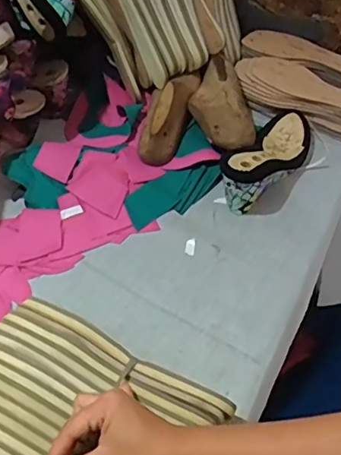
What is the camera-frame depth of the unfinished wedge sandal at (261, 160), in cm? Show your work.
Edges: (224, 192), (308, 122)
True span across the view ≈ 16.4 cm
Apparent span = √((308 - 224)² + (192 - 122)²) = 109 px
Focal length ≈ 520 px
Depth = focal length × true span / apparent span = 520 × 16.4 / 109 = 78.2 cm
